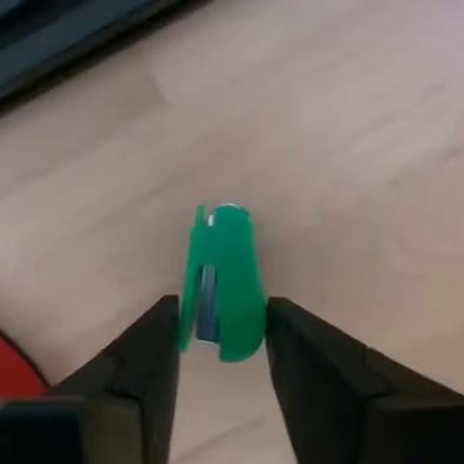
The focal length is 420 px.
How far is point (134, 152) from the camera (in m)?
0.110
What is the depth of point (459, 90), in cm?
10.5
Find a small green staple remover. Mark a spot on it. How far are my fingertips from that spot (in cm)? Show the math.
Where the fingertips would meet: pixel (220, 309), depth ~ 11.0 cm
Small green staple remover: pixel (223, 272), depth ~ 10.1 cm
Ahead = object depth - fingertip depth = 10.1 - 11.0 = -0.9 cm
Right of the fingertips ~ 0.0 cm
Down from the fingertips ~ -1.0 cm
Total distance = sqrt(ahead**2 + right**2 + down**2) = sqrt((-0.9)**2 + 0.0**2 + (-1.0)**2) = 1.3 cm
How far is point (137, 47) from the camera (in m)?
0.104
